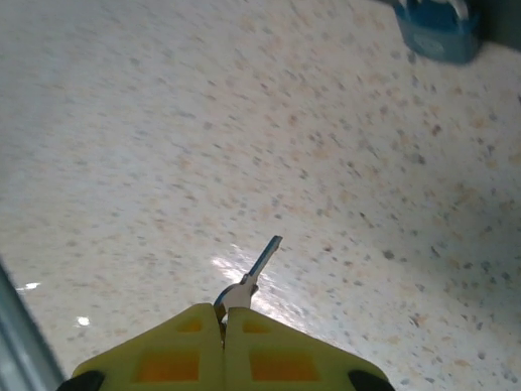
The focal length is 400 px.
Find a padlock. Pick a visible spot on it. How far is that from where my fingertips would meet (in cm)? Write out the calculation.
Where the fingertips would meet: at (225, 328), depth ≈ 9.3 cm
Padlock: at (437, 15), depth ≈ 11.6 cm
Forward = object depth - fingertip depth = 11.6 - 9.3 = 2.3 cm
Right of the fingertips ≈ 6.4 cm
Down from the fingertips ≈ -8.4 cm
Total distance = sqrt(forward^2 + right^2 + down^2) = sqrt(2.3^2 + 6.4^2 + (-8.4)^2) = 10.8 cm
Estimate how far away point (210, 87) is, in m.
0.203
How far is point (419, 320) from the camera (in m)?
0.138
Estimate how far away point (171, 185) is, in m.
0.212
